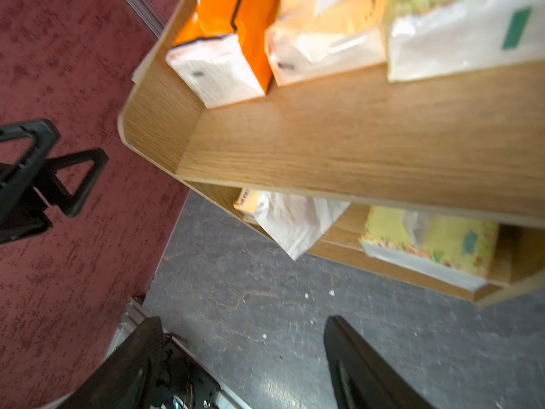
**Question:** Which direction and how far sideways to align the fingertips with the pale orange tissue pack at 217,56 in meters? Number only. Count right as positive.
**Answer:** -0.022

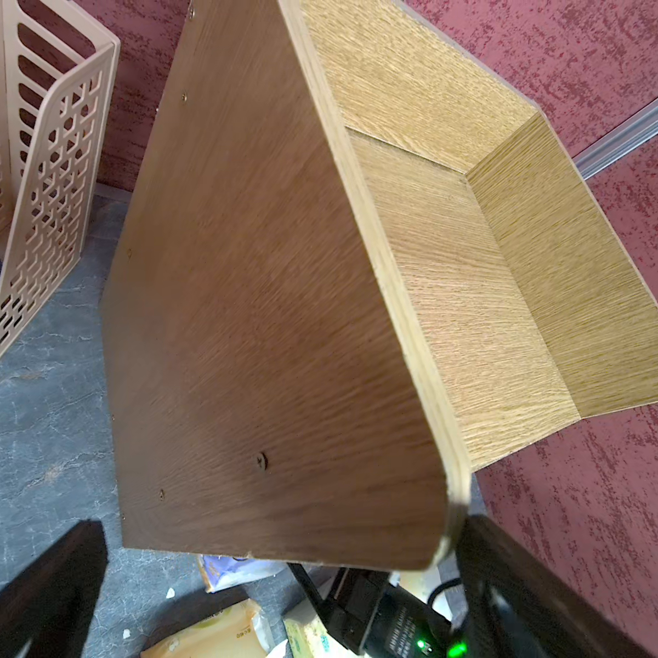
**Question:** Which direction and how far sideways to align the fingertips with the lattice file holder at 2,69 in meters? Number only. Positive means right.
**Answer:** -0.224

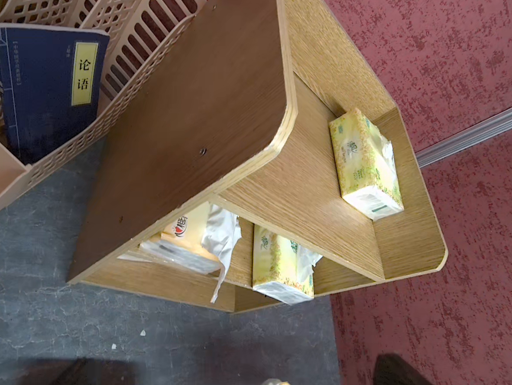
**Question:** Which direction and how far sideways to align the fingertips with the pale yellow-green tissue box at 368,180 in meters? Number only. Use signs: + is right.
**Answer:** 0.164

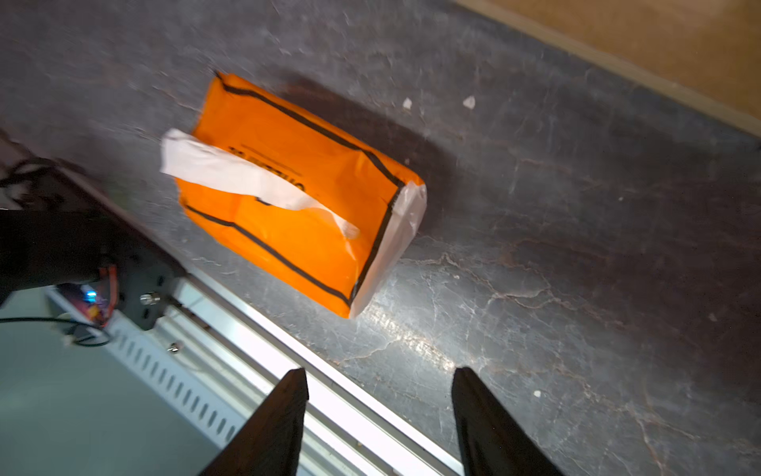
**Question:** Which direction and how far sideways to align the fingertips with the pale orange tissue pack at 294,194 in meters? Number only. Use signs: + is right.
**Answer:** -0.044

